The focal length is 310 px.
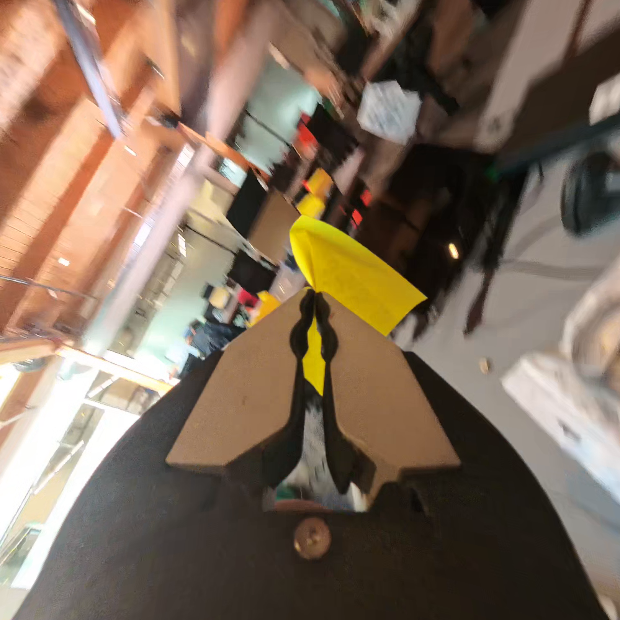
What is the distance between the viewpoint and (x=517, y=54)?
28.10 inches

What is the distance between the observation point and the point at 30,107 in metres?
3.43

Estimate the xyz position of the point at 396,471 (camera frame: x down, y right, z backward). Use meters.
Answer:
(0.034, 0.018, -0.062)

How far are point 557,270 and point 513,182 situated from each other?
0.23 m

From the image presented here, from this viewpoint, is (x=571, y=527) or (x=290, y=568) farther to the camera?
(x=571, y=527)

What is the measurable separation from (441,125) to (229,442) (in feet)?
11.17

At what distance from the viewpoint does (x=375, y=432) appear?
0.07 m

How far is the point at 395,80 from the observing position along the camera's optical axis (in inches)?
104.59

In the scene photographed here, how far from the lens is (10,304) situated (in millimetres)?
4285

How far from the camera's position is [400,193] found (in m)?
0.63

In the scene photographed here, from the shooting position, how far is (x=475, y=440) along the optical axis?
67 millimetres

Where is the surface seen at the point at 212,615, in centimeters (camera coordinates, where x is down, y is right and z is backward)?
(4.2, -1.3, -4.1)

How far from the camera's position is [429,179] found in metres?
0.62

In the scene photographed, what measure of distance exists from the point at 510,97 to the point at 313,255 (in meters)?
0.77

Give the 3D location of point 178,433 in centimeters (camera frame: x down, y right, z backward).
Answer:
(2.9, -3.0, -7.0)

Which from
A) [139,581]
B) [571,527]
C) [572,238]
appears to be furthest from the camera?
[572,238]

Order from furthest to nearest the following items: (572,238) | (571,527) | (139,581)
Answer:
(572,238) → (571,527) → (139,581)

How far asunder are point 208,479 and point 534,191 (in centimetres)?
59.5

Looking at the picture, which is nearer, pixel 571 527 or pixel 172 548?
pixel 172 548

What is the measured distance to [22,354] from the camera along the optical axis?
4319 millimetres

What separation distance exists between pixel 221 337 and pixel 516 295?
2849 millimetres

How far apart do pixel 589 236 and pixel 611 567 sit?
347 mm

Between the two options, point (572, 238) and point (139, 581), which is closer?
point (139, 581)
